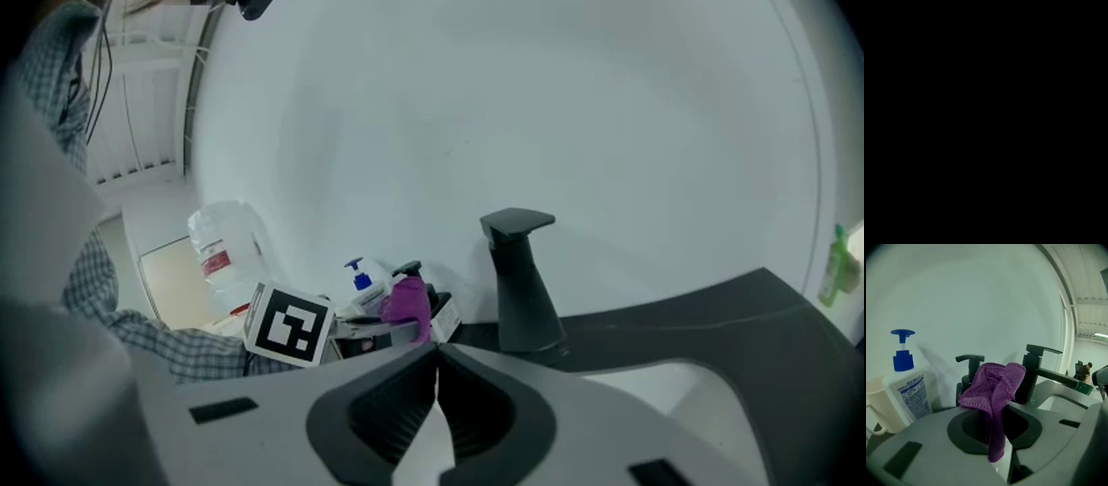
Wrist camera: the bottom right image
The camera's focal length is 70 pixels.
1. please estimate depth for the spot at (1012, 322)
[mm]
190 millimetres.
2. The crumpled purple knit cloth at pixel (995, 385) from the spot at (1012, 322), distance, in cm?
19.5 centimetres.
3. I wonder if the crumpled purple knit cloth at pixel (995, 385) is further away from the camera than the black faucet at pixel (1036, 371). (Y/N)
N.
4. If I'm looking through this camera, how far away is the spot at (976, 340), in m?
0.157 metres.
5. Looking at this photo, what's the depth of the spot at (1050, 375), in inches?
5.3 inches.
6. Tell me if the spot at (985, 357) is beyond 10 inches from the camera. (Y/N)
N.
